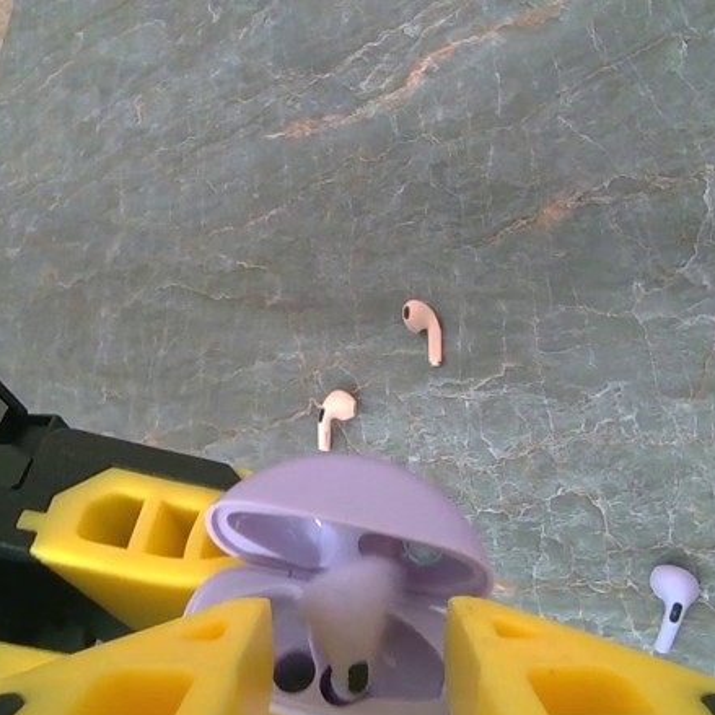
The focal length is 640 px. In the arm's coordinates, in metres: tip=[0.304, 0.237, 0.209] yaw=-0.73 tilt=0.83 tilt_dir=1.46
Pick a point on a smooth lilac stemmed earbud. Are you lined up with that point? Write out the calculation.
Smooth lilac stemmed earbud: pixel (350, 605)
Where the gripper would land if lowered straight down: (396, 614)
Offset right in the picture ≈ -0.007 m
Offset up in the picture ≈ 0.002 m
Picture right, in the arm's axes = (cos(yaw), sin(yaw)) = (cos(-0.73), sin(-0.73)) = (0.745, -0.667)
Picture up, in the arm's axes = (-sin(yaw), cos(yaw)) = (0.667, 0.745)
Move = offset right · picture right + offset up · picture up = -0.007 · (0.745, -0.667) + 0.002 · (0.667, 0.745) = (-0.004, 0.006) m
Target = tip + move = (0.304, 0.237) + (-0.004, 0.006) = (0.300, 0.243) m
Distance to move = √((-0.004)² + 0.006²) = 0.007 m
Lined up (within 0.02 m)? 0.007 < 0.02, so yes
